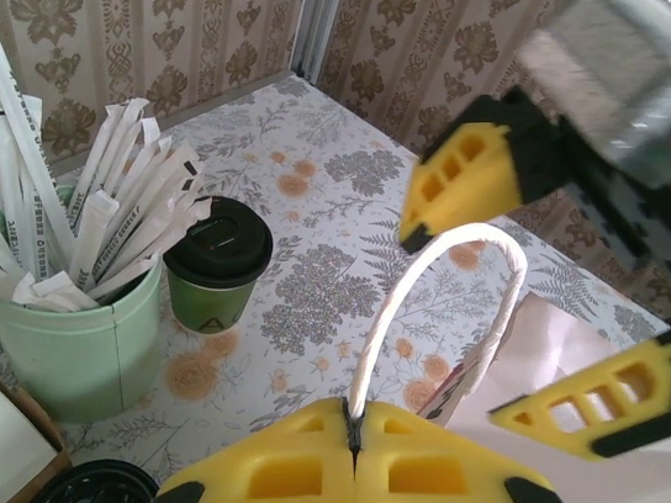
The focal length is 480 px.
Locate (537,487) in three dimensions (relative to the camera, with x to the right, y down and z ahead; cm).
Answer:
(2.6, 3.1, 6.1)

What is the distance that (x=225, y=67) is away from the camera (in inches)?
27.69

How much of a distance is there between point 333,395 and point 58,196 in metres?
0.28

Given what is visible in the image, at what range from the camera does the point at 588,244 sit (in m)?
0.72

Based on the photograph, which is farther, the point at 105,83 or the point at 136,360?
the point at 105,83

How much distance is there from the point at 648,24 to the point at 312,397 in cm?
40.0

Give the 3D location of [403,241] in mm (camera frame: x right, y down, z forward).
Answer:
(29, -4, 206)

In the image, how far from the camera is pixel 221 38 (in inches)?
25.96

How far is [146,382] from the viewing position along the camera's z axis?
392mm

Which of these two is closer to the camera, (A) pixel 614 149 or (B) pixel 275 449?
(B) pixel 275 449

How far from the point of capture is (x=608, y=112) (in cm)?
9.8

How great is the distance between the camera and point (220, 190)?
57.9 cm

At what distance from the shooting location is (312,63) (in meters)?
0.83

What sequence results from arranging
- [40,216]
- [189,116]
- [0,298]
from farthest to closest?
[189,116], [40,216], [0,298]

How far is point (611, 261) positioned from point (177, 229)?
0.68m

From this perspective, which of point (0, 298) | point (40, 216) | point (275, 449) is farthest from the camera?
point (40, 216)

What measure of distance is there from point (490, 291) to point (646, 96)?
523 millimetres

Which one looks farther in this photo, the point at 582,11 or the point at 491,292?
the point at 491,292

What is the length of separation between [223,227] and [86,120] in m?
0.30

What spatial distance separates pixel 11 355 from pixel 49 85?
1.026 ft

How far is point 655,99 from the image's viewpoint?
3.63 inches

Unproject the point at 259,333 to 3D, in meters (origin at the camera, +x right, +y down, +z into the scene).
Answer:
(-0.074, 0.080, 0.469)

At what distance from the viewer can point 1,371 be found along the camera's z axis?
15.13 inches
